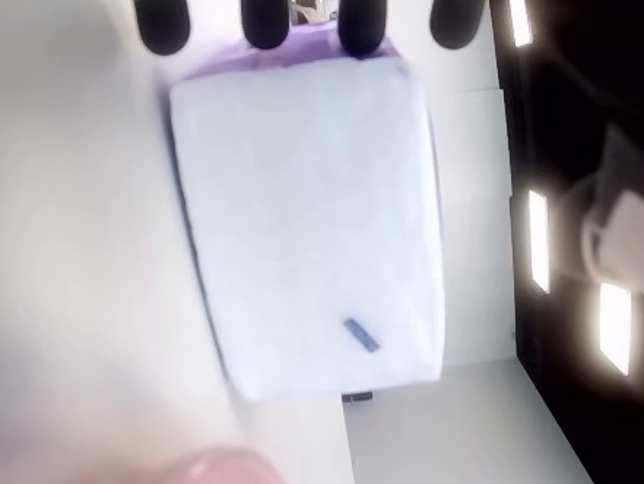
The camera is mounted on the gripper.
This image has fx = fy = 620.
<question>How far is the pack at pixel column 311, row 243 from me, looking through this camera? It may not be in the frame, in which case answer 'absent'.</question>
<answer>17 cm</answer>
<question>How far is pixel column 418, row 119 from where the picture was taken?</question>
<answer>15 cm</answer>
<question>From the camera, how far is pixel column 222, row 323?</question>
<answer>18 cm</answer>
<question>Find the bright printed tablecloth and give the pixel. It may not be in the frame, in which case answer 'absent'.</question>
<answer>absent</answer>
